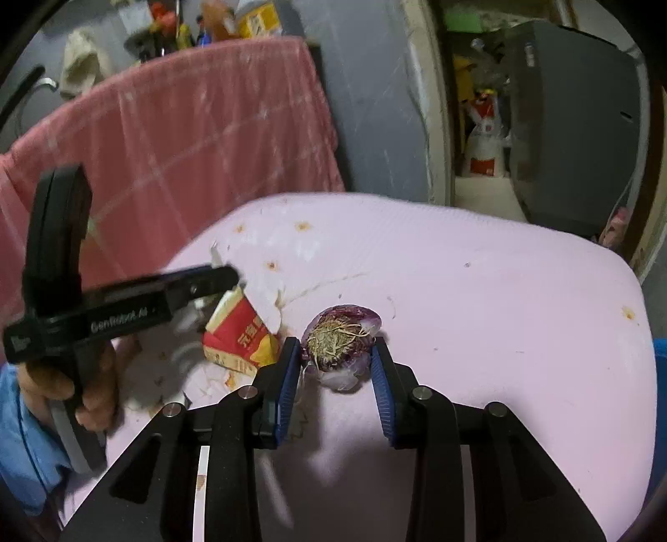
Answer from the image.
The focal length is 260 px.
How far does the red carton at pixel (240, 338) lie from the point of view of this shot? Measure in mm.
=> 113 mm
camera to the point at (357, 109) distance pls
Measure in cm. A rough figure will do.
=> 50 cm
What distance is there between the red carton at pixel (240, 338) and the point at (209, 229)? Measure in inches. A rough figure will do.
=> 9 in
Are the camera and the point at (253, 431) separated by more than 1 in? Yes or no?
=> yes
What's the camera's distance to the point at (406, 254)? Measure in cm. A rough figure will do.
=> 17 cm
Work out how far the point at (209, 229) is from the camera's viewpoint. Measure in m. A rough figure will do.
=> 0.29 m
